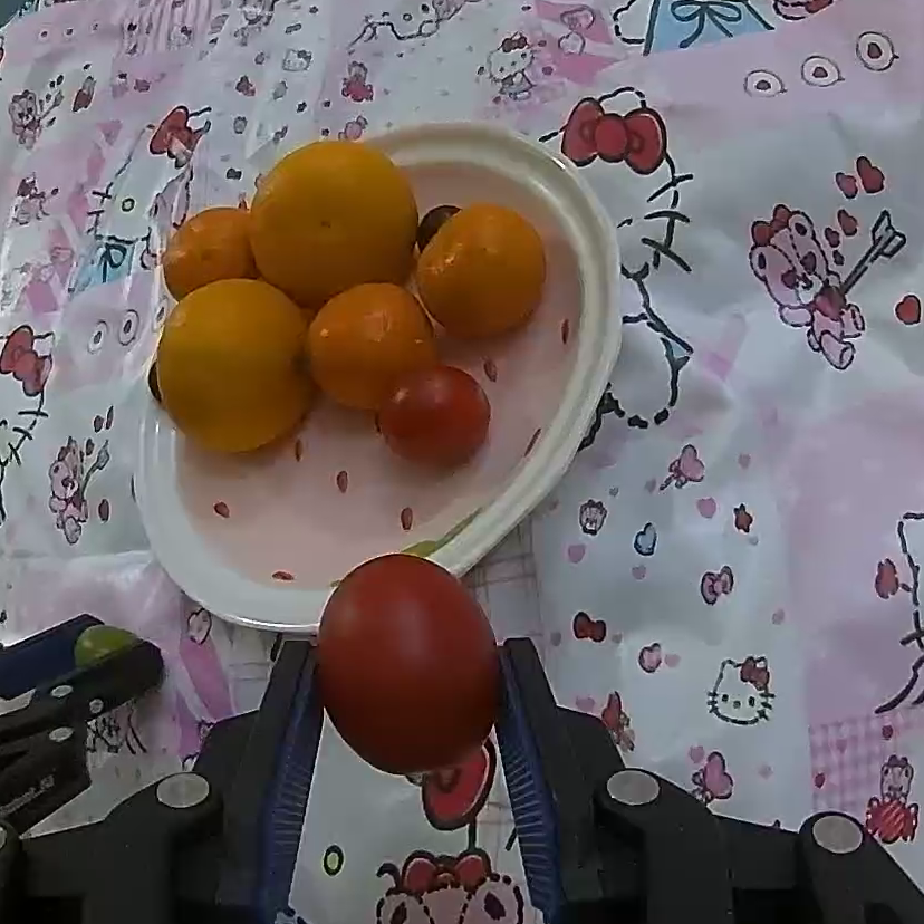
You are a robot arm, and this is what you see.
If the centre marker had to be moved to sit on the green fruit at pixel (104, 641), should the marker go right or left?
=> Left
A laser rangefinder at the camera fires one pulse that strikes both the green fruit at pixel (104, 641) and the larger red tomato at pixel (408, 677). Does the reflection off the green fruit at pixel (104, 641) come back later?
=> Yes
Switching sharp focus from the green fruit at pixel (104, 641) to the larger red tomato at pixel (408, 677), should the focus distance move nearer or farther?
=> Nearer
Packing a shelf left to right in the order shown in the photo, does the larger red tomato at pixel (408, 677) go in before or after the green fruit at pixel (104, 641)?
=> After
